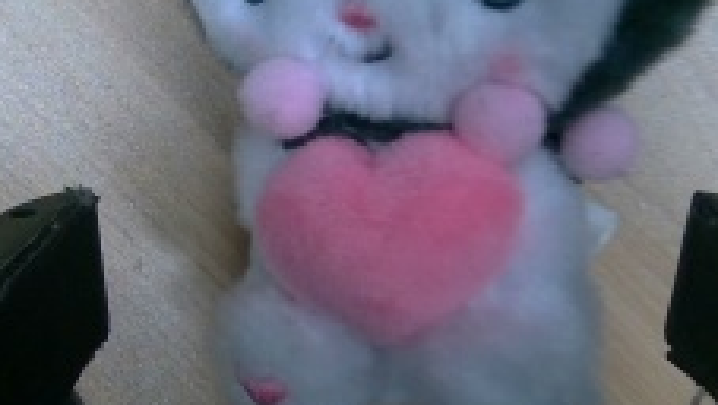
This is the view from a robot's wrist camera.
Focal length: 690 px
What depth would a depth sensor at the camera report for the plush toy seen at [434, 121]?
approximately 82 millimeters
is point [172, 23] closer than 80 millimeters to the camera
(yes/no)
no
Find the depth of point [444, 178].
approximately 79 millimeters
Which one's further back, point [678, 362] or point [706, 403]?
point [706, 403]
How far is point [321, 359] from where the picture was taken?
approximately 84 millimeters
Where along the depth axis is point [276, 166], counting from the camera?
approximately 85 millimeters
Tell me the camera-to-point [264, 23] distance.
approximately 85 millimeters
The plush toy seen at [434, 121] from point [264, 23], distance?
approximately 24 millimeters
